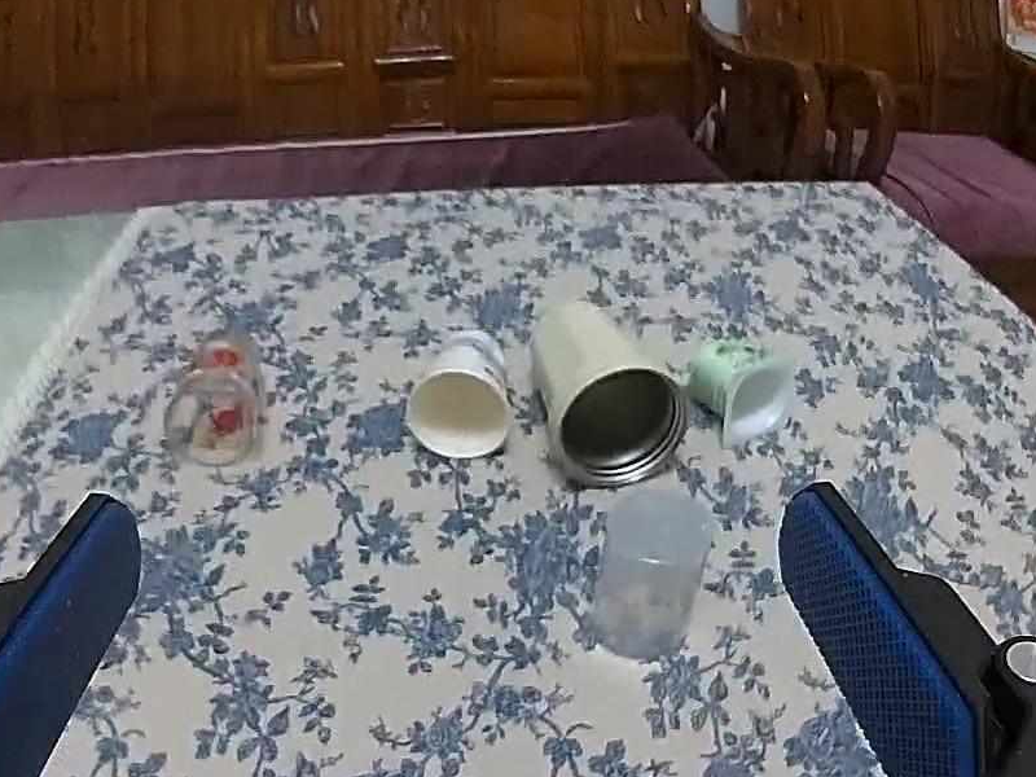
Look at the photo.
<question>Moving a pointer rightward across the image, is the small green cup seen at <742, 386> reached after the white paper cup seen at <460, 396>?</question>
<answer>Yes</answer>
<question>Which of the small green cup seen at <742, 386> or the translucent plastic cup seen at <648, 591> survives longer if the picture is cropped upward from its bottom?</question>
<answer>The small green cup</answer>
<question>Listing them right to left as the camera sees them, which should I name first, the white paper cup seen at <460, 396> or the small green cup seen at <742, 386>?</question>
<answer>The small green cup</answer>
